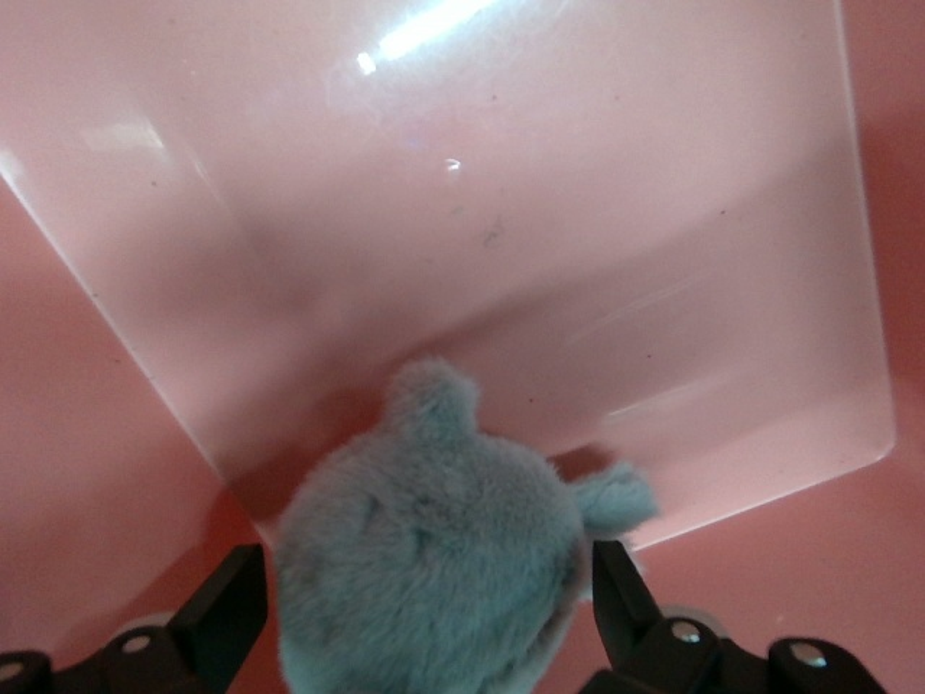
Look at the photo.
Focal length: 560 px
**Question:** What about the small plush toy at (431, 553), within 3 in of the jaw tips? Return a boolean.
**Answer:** true

